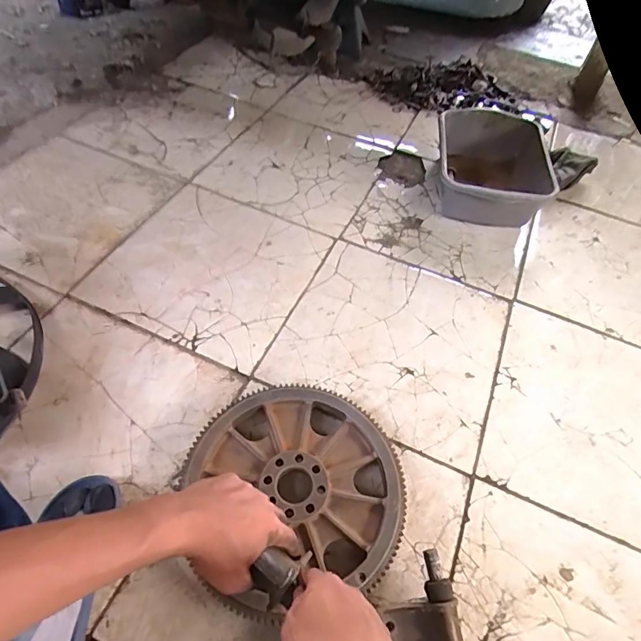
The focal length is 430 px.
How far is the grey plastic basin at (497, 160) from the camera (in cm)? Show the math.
Edges: (436, 182), (557, 182)
Physical size ≈ 30.2 cm
Apparent size = 557 - 436 = 121 px
Distance = focal length · physical size / apparent size = 430 · 30.2 / 121 = 107.3 cm
